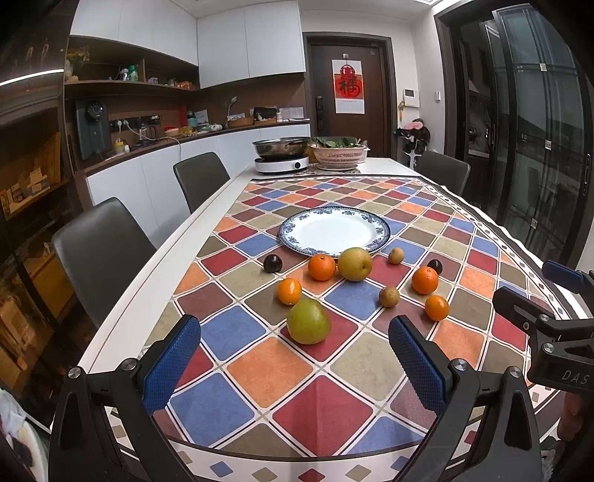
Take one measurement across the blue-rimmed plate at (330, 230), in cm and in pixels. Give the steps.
True span ≈ 21.7 cm
Opposite edges: (278, 231), (389, 231)
Span in pixels = 389 - 278 = 111 px
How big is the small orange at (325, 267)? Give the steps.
True span ≈ 3.9 cm
Opposite edges: (307, 267), (335, 267)
Span in pixels = 335 - 307 = 28 px
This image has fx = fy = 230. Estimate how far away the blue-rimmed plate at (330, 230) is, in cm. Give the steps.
Distance = focal length * true span / span in pixels = 230 * 21.7 / 111 = 45.0 cm
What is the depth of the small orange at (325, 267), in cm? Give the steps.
Distance = focal length * true span / span in pixels = 230 * 3.9 / 28 = 32.0 cm
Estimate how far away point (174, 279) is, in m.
0.358
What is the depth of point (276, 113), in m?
1.966
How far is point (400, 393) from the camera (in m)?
0.171
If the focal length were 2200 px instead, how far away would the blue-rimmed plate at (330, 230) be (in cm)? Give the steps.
Distance = focal length * true span / span in pixels = 2200 * 21.7 / 111 = 430.1 cm
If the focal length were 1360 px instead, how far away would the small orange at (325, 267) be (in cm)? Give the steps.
Distance = focal length * true span / span in pixels = 1360 * 3.9 / 28 = 189.4 cm
